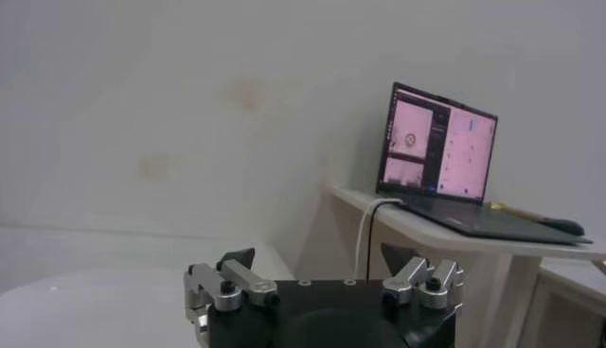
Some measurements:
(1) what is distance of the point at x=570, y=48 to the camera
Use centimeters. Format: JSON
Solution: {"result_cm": 104.4}
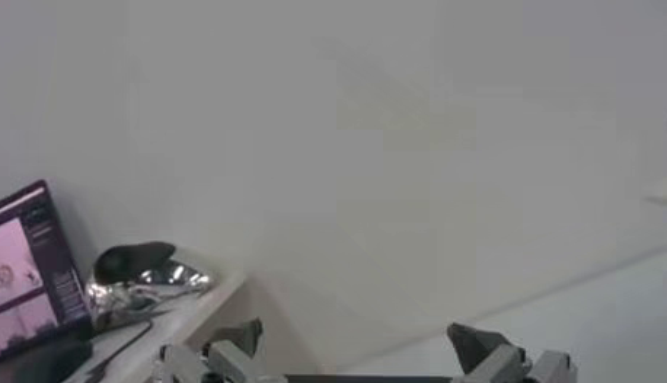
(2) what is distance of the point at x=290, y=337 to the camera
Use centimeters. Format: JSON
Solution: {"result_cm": 76.3}
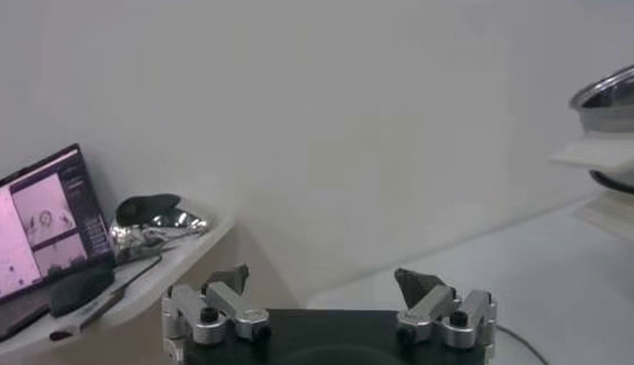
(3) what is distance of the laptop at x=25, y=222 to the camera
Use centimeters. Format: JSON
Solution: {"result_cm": 82.3}
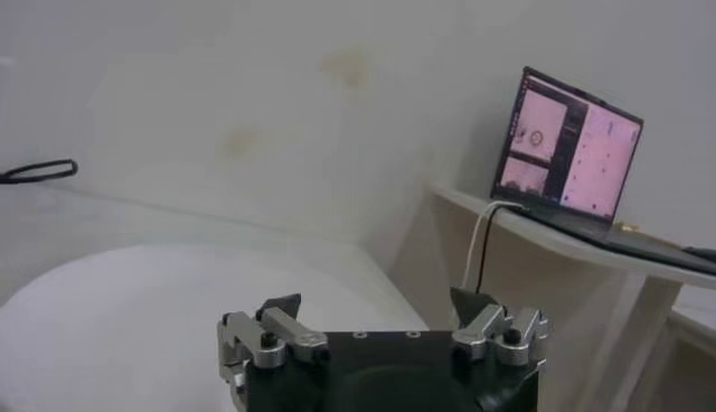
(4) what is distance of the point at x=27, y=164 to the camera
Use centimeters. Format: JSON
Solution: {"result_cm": 57.1}
